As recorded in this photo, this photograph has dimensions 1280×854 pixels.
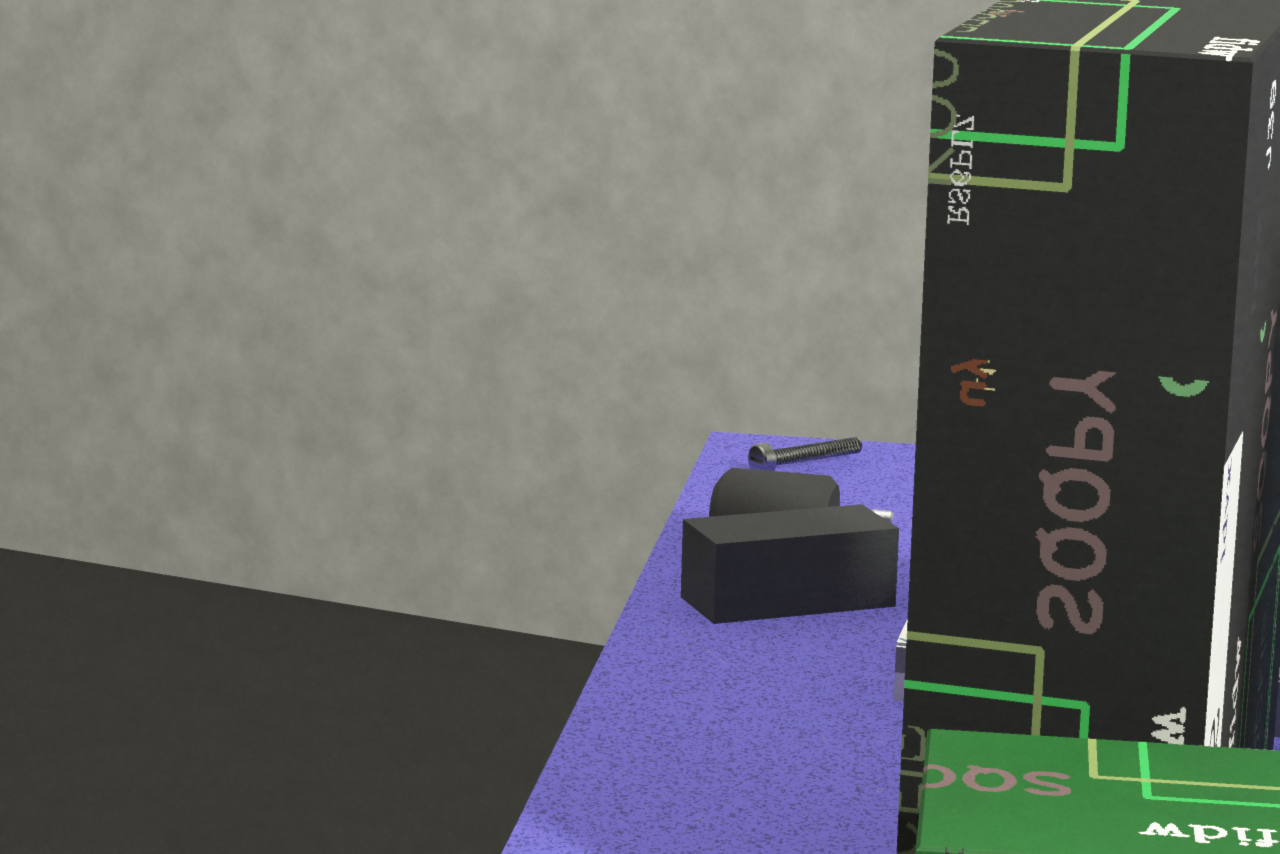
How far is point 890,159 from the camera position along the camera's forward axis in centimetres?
353.3

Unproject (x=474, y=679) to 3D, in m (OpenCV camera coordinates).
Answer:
(-0.184, 0.281, 3.681)

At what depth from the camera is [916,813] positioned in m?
0.716

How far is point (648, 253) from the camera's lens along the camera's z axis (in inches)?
144.56

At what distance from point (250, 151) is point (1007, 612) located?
3212 millimetres

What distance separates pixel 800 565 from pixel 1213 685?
31.0 cm

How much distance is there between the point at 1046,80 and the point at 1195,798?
14.7 centimetres

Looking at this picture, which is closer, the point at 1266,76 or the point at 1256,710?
the point at 1266,76

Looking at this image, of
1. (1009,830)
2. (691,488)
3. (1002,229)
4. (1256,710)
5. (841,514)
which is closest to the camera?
(1009,830)

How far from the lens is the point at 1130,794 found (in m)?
0.645

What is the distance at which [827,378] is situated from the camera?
3619 millimetres

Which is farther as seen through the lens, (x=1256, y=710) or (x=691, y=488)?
(x=691, y=488)

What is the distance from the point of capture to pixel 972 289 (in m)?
0.685

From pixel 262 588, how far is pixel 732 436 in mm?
2818

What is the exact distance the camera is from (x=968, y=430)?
2.270ft

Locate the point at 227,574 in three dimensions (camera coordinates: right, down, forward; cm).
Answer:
(-49.7, 17.8, 399.2)

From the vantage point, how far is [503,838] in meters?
3.228
